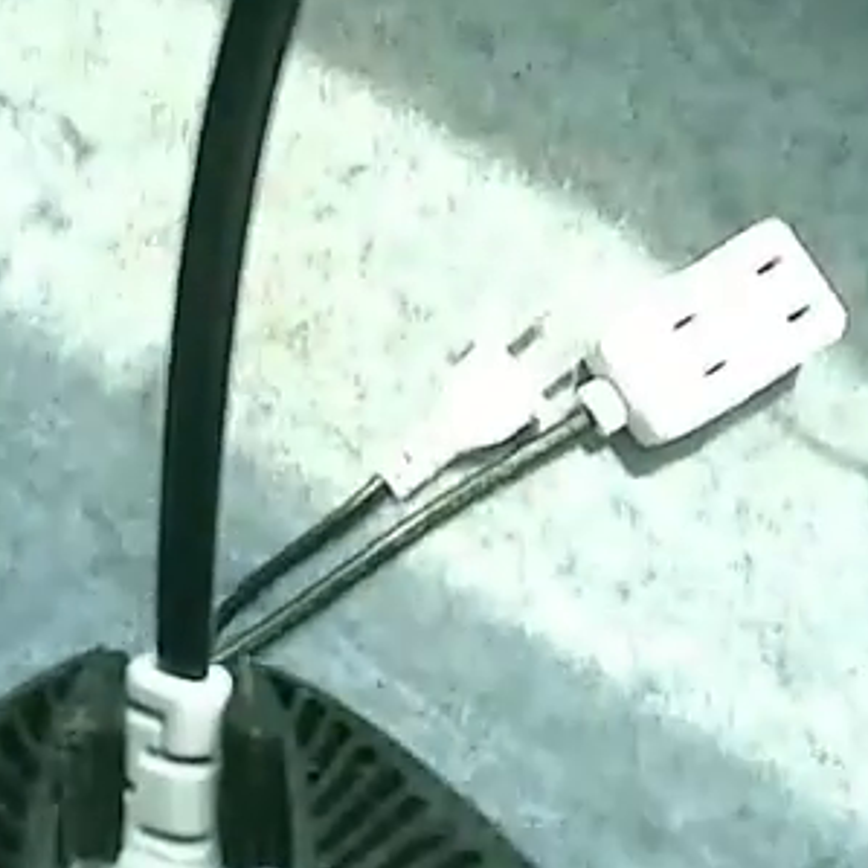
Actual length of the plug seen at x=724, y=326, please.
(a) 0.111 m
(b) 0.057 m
b
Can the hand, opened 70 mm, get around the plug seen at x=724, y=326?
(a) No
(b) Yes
b
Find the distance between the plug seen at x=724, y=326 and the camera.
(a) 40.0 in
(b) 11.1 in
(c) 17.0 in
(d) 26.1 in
b
